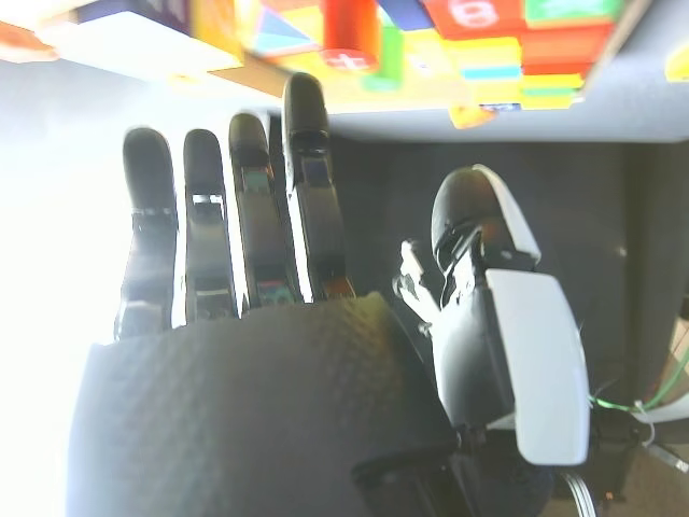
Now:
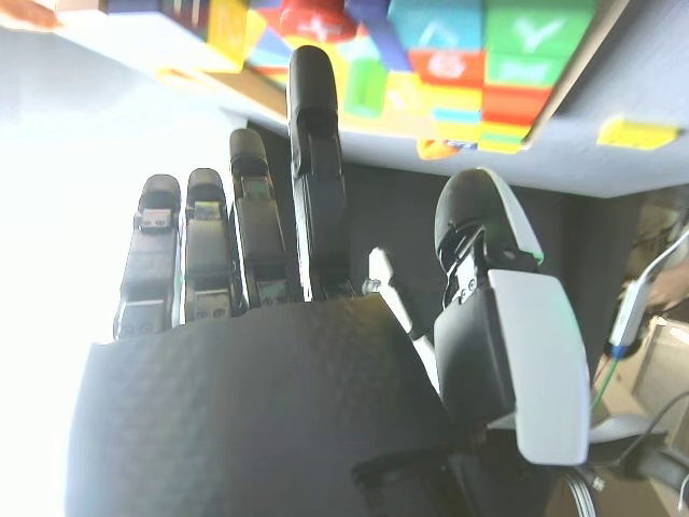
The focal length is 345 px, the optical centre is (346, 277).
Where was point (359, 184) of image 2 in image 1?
[392, 164]
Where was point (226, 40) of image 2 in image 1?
[219, 32]
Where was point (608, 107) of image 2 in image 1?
[681, 33]
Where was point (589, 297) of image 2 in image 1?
[660, 256]
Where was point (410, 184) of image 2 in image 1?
[447, 156]
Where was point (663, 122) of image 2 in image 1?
out of view
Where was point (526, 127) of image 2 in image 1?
[581, 74]
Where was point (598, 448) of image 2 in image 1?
[685, 426]
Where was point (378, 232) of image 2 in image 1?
[417, 211]
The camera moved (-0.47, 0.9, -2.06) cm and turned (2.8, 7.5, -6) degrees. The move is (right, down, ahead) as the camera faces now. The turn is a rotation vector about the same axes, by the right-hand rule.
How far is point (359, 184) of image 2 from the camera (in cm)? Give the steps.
Same point in image 1: (392, 164)
Lens distortion: small
Corrected for the turn = (392, 164) rotated by (-2.8, -7.5, 6) degrees = (357, 186)
Disparity in x = 357 − 359 = -2 px, too small to triangulate
Estimated depth ≈ 77.7 cm
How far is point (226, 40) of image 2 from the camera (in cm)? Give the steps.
Same point in image 1: (219, 32)
Lens distortion: too large to triangulate
Estimated depth ≈ 16.6 cm
